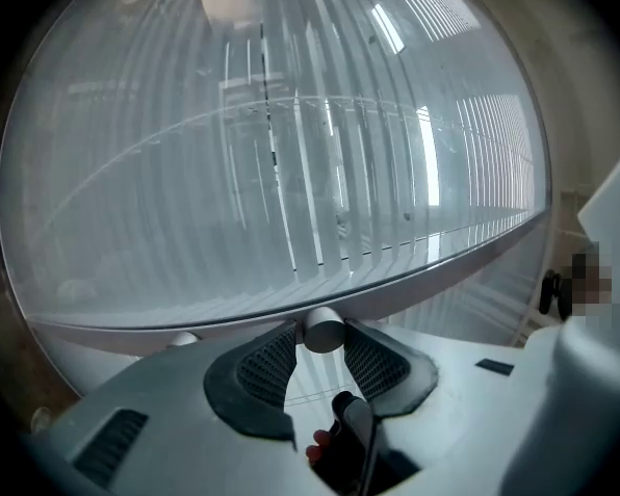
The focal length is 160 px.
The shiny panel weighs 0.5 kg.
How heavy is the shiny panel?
0.5 kg

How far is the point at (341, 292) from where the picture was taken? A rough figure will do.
11 centimeters.

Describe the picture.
A fisheye view shows a gripper in front of a large, shiny panel with streaky vertical reflections and a rounded grey knob at its lower edge.

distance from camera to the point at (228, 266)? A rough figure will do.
12 centimeters.

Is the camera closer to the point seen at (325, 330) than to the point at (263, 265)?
Yes.

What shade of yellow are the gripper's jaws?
They're black, not yellow.

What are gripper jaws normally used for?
Grasping and holding objects.

